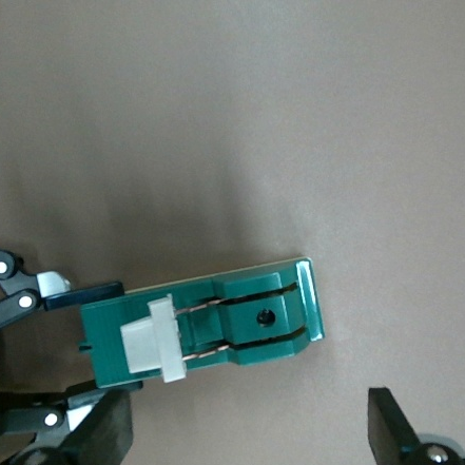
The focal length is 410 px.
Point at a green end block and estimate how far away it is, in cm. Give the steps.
Pixel: (254, 315)
Edge pixels: (191, 279), (207, 366)
Apparent size = sqrt((207 - 191)**2 + (366 - 279)**2) = 88 px
Physical size ~ 4.5 cm
Distance from the camera = focal length * physical size / apparent size = 410 * 4.5 / 88 = 21.0 cm
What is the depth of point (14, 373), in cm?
22.8
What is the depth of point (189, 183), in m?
0.234
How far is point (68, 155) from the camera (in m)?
0.229
